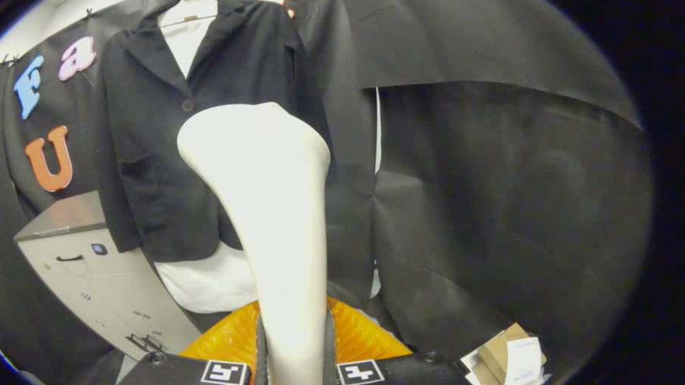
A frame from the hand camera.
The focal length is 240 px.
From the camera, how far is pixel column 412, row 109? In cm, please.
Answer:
The z-distance from the camera to pixel column 412, row 109 is 80.0 cm.
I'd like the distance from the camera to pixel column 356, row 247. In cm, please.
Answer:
Pixel column 356, row 247 sits 118.4 cm from the camera.
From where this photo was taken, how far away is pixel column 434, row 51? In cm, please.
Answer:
The z-distance from the camera to pixel column 434, row 51 is 53.3 cm.
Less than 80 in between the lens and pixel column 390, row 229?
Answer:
yes
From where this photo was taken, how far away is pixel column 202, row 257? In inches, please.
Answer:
Measured from the camera, pixel column 202, row 257 is 15.8 in away.
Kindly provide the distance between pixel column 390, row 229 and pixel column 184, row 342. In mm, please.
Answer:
Going straight from pixel column 390, row 229 to pixel column 184, row 342 covers 1009 mm.
